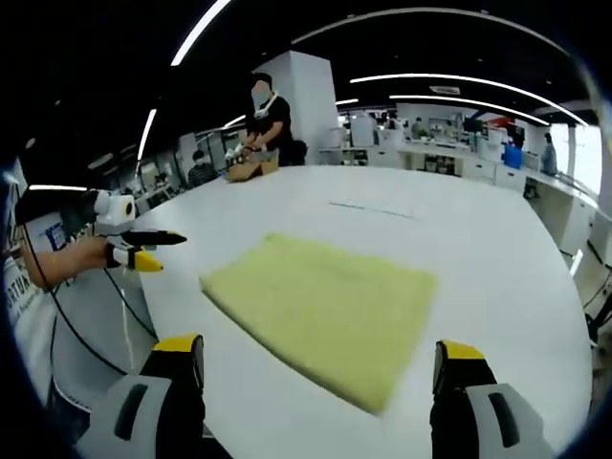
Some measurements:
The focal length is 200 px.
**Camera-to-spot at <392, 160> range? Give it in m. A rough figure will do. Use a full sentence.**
In camera coordinates, the spot at <392, 160> has a depth of 2.1 metres.

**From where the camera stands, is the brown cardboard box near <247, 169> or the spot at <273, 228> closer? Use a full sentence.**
In this photo, of the brown cardboard box near <247, 169> and the spot at <273, 228>, the one closer to the camera is the spot at <273, 228>.

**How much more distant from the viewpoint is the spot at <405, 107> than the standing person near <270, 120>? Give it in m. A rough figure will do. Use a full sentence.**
From the viewpoint, the spot at <405, 107> is farther than the standing person near <270, 120> by approximately 3.4 metres.

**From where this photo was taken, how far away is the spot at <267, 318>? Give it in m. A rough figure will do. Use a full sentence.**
The spot at <267, 318> is at a depth of 0.3 metres.

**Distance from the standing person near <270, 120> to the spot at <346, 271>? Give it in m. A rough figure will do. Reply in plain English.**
Straight-line distance, the spot at <346, 271> to the standing person near <270, 120>: 1.6 metres.

